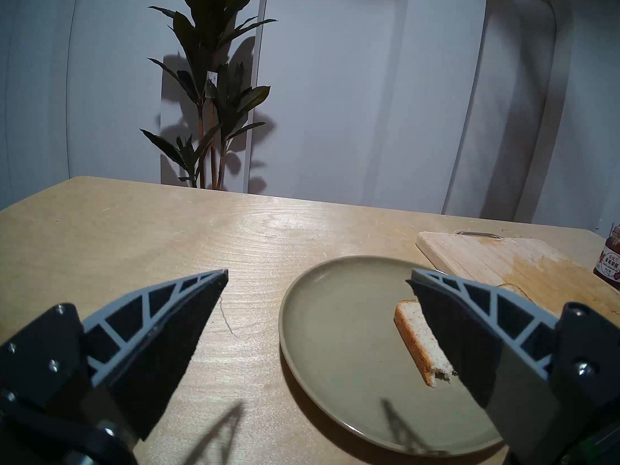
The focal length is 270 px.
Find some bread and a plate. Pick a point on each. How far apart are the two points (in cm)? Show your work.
Bread: at (431, 362), depth ≈ 17.3 cm
Plate: at (346, 354), depth ≈ 18.7 cm
Offset across the image ≈ 5.7 cm
Depth offset = 18.7 − 17.3 = 1.4 cm
Distance = √(offset across the image² + depth offset²) = √(5.7² + 1.4²) = 5.9 cm
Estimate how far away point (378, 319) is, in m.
0.226
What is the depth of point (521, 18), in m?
1.646
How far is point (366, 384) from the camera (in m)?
0.165
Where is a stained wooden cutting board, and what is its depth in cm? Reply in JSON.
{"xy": [526, 267], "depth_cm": 33.3}
